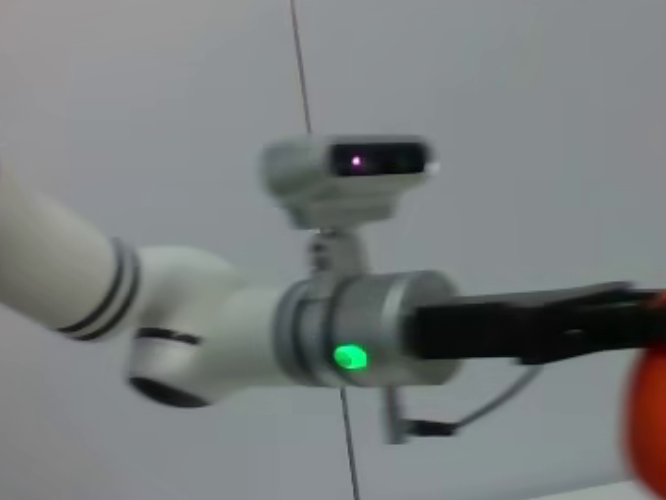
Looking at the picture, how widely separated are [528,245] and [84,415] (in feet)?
1.227

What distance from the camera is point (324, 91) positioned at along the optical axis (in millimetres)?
880

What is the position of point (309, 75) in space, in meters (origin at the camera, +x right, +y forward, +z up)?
(-0.017, 0.878, 0.135)

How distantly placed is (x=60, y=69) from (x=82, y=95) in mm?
23

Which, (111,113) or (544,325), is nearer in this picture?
(544,325)

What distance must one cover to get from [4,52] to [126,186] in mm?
124

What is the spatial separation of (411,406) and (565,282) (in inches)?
6.51

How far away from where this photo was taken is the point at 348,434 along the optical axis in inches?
35.30

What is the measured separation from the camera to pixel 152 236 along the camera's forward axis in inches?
34.06

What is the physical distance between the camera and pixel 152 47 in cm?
85.7

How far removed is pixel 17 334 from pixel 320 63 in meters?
0.304

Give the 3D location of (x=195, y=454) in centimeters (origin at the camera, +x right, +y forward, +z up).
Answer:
(-10.6, 87.6, -15.9)

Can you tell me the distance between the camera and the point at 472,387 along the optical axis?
0.914 meters

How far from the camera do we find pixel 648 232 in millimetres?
932

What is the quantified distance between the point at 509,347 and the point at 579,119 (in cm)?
45.9

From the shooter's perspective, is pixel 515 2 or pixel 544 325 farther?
pixel 515 2

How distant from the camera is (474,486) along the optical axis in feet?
3.006

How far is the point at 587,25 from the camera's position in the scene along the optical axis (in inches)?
35.96

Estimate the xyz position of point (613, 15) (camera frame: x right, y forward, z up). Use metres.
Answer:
(0.230, 0.917, 0.193)

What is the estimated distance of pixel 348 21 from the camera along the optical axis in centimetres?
88.1

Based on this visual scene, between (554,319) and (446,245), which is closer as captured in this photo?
(554,319)
